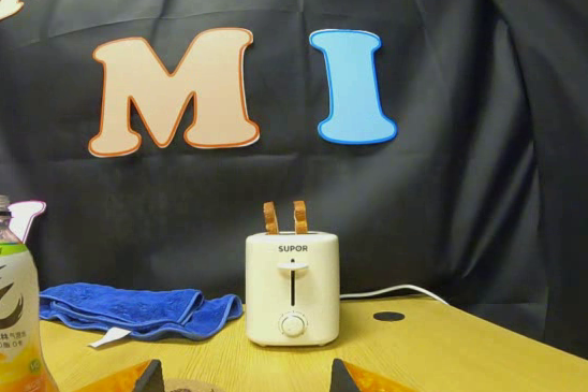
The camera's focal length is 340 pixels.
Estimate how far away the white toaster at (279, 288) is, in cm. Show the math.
Real size ~ 13.2 cm
Endpoints: (245, 288), (339, 288)
Size in pixels = 339 - 245 = 94 px
Distance from the camera = focal length * real size / size in pixels = 340 * 13.2 / 94 = 47.7 cm
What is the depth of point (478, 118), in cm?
67.2
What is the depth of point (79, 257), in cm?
78.5
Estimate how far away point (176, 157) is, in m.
0.739
